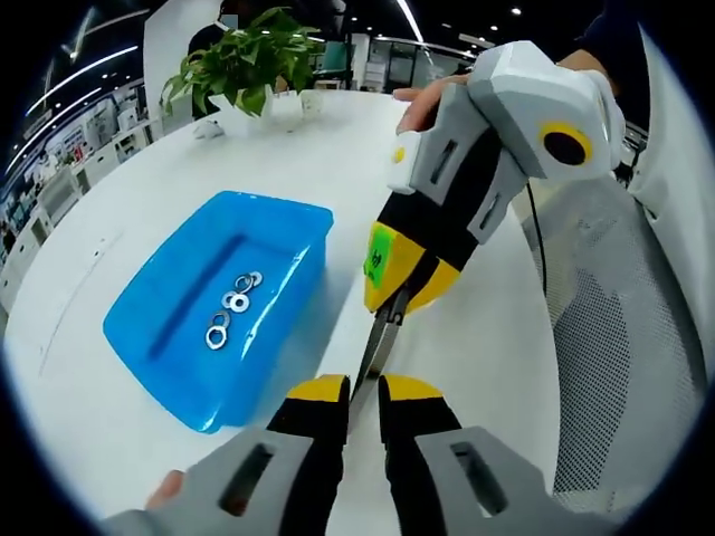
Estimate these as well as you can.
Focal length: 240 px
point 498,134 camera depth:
101 mm.
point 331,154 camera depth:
384 mm.
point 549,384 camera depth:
138 mm.
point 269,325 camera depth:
120 mm.
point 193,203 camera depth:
262 mm.
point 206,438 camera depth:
97 mm.
